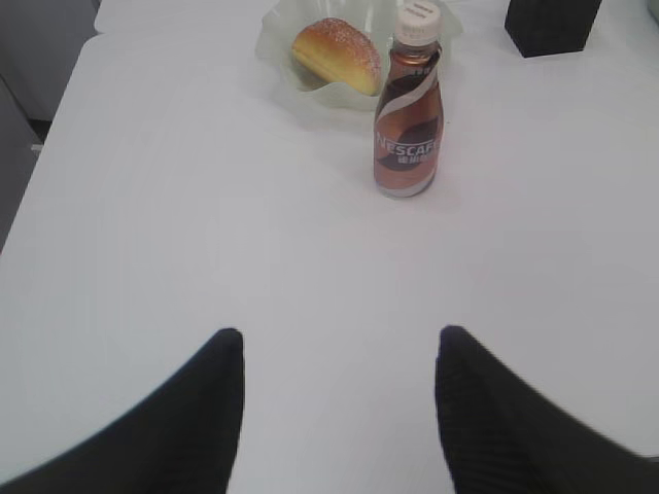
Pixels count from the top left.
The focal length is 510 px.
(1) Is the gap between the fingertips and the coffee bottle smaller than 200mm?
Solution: No.
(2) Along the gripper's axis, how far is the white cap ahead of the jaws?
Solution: 275mm.
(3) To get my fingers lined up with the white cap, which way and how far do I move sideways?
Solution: Right by 56mm.
